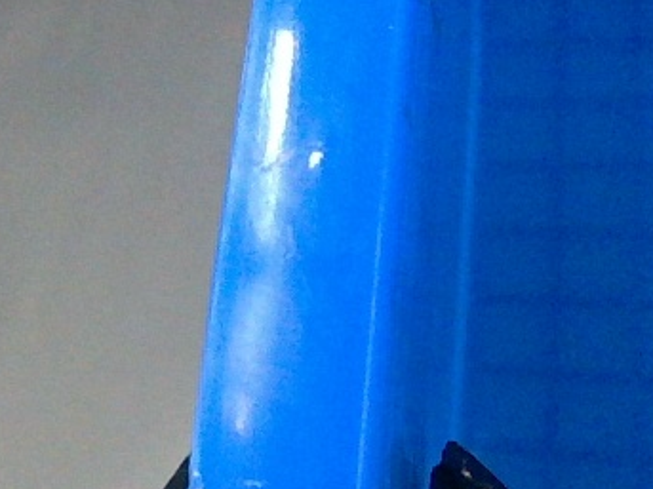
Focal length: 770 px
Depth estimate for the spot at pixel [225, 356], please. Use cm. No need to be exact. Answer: 7 centimetres.
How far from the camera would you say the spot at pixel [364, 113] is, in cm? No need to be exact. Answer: 7 centimetres.
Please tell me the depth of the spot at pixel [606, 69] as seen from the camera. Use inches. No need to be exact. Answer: 9 inches.
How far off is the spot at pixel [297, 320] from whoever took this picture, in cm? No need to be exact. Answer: 7 centimetres.
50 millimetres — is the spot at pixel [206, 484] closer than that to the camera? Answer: No.
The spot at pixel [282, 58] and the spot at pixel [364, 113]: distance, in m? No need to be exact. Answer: 0.01 metres.
